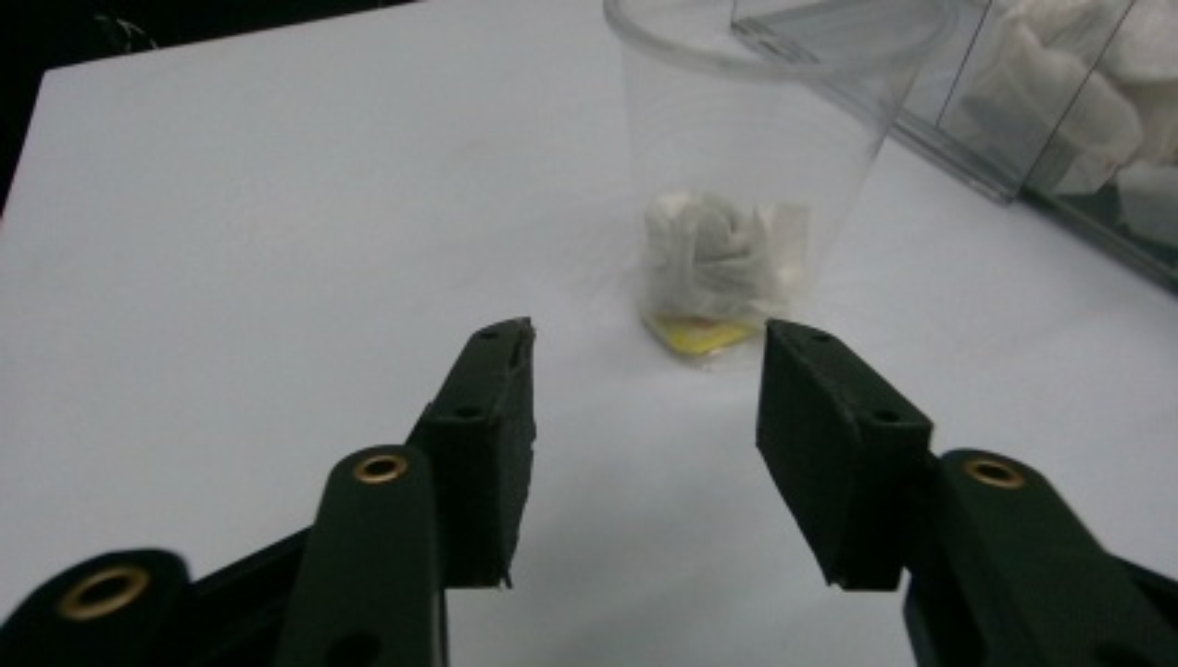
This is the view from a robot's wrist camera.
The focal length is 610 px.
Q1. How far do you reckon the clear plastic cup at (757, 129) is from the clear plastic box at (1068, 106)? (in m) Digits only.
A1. 0.150

